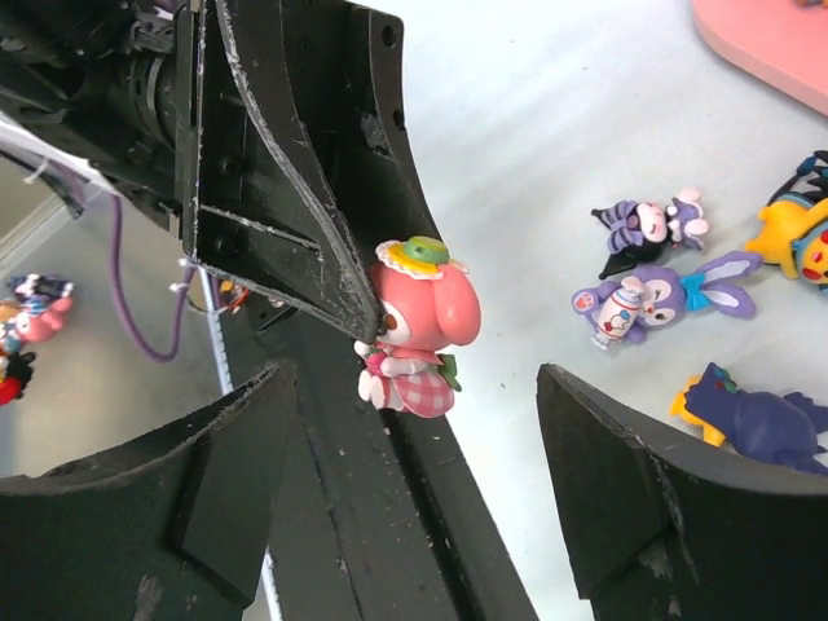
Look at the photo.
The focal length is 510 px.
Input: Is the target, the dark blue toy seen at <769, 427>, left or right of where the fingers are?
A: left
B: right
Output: B
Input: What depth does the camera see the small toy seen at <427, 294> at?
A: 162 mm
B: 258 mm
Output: A
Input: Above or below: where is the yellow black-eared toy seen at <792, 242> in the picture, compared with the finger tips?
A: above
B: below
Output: A
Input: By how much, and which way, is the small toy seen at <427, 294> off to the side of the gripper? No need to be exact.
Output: Right by 4 mm
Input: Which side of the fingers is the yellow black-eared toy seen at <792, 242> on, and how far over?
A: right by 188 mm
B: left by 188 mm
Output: A
